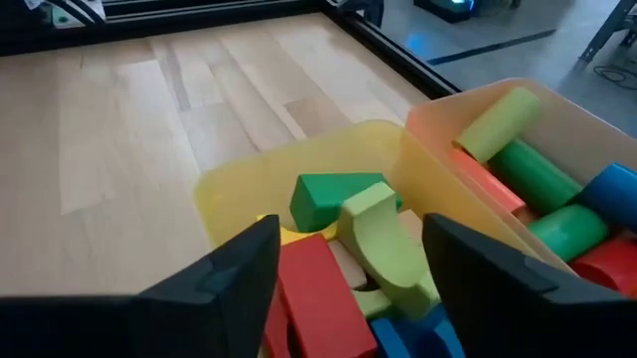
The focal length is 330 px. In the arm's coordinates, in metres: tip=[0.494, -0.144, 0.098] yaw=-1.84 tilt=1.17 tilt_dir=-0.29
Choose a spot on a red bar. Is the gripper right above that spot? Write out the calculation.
Red bar: pixel (318, 299)
Going straight down, the gripper lands at: (335, 305)
Gap right in the image ≈ -0.007 m
Gap up in the image ≈ 0.002 m
Image right, in the arm's axes = (cos(yaw), sin(yaw)) = (cos(-1.84), sin(-1.84)) = (-0.266, -0.964)
Image up, in the arm's axes = (-sin(yaw), cos(yaw)) = (0.964, -0.266)
Move = gap right × image right + gap up × image up = -0.007 × (-0.266, -0.964) + 0.002 × (0.964, -0.266) = (0.004, 0.006) m
Target = tip + move = (0.494, -0.144) + (0.004, 0.006) = (0.498, -0.138) m
Length of the move = √(0.004² + 0.006²) = 0.007 m
Lined up (within 0.02 m)? 0.007 < 0.02, so yes
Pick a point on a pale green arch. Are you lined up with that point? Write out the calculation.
Pale green arch: pixel (383, 244)
Going straight down, the gripper lands at: (335, 305)
Gap right in the image ≈ 0.026 m
Gap up in the image ≈ 0.031 m
Image right, in the arm's axes = (cos(yaw), sin(yaw)) = (cos(-1.84), sin(-1.84)) = (-0.266, -0.964)
Image up, in the arm's axes = (-sin(yaw), cos(yaw)) = (0.964, -0.266)
Move = gap right × image right + gap up × image up = 0.026 × (-0.266, -0.964) + 0.031 × (0.964, -0.266) = (0.023, -0.033) m
Target = tip + move = (0.494, -0.144) + (0.023, -0.033) = (0.517, -0.177) m
Length of the move = √(0.023² + (-0.033)²) = 0.040 m
Lined up (within 0.02 m)? 0.040 ≥ 0.02, so no
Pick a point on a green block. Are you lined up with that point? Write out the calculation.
Green block: pixel (333, 194)
Going straight down, the gripper lands at: (335, 305)
Gap right in the image ≈ 0.001 m
Gap up in the image ≈ 0.060 m
Image right, in the arm's axes = (cos(yaw), sin(yaw)) = (cos(-1.84), sin(-1.84)) = (-0.266, -0.964)
Image up, in the arm's axes = (-sin(yaw), cos(yaw)) = (0.964, -0.266)
Move = gap right × image right + gap up × image up = 0.001 × (-0.266, -0.964) + 0.060 × (0.964, -0.266) = (0.058, -0.017) m
Target = tip + move = (0.494, -0.144) + (0.058, -0.017) = (0.552, -0.161) m
Length of the move = √(0.058² + (-0.017)²) = 0.060 m
Lined up (within 0.02 m)? 0.060 ≥ 0.02, so no
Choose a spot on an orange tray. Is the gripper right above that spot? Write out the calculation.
Orange tray: pixel (438, 123)
Going straight down, the gripper lands at: (335, 305)
Gap right in the image ≈ 0.078 m
Gap up in the image ≈ 0.130 m
Image right, in the arm's axes = (cos(yaw), sin(yaw)) = (cos(-1.84), sin(-1.84)) = (-0.266, -0.964)
Image up, in the arm's axes = (-sin(yaw), cos(yaw)) = (0.964, -0.266)
Move = gap right × image right + gap up × image up = 0.078 × (-0.266, -0.964) + 0.130 × (0.964, -0.266) = (0.105, -0.110) m
Target = tip + move = (0.494, -0.144) + (0.105, -0.110) = (0.599, -0.254) m
Length of the move = √(0.105² + (-0.110)²) = 0.152 m
Lined up (within 0.02 m)? 0.152 ≥ 0.02, so no
